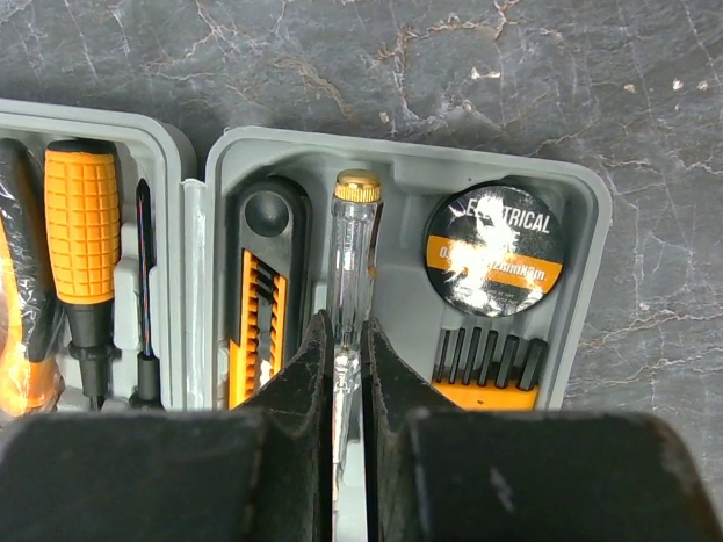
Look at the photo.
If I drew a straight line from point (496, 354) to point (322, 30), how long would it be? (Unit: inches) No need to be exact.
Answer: 5 in
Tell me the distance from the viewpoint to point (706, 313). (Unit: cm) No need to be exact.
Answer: 16 cm
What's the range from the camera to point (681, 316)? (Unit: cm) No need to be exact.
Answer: 16 cm
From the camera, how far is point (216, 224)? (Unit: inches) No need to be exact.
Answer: 6 in
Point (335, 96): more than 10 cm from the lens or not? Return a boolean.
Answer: True
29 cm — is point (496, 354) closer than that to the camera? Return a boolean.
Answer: True
